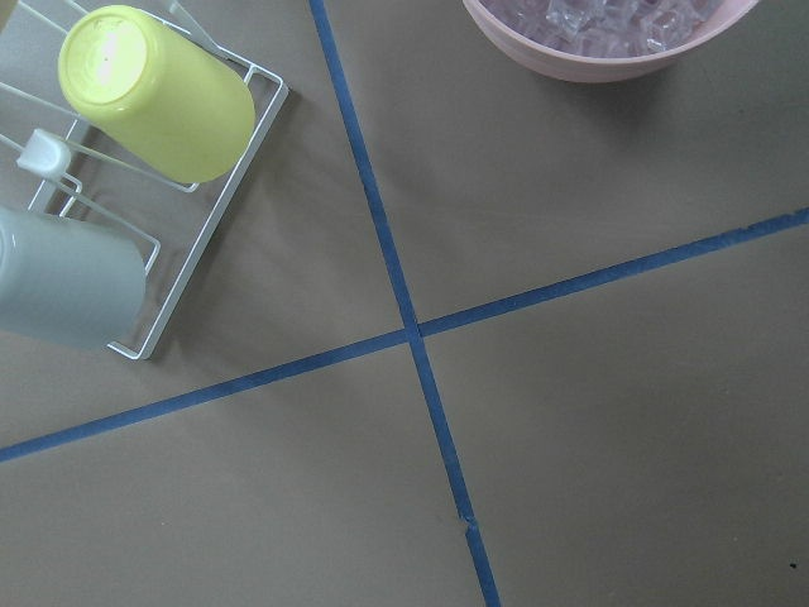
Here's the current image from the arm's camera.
To be horizontally centred in the photo, the cream-yellow cup located at [158, 94] would need to move right.
In this photo, the way the cream-yellow cup located at [158, 94] must go, left or right, to reach the pink cup located at [558, 63] is right.
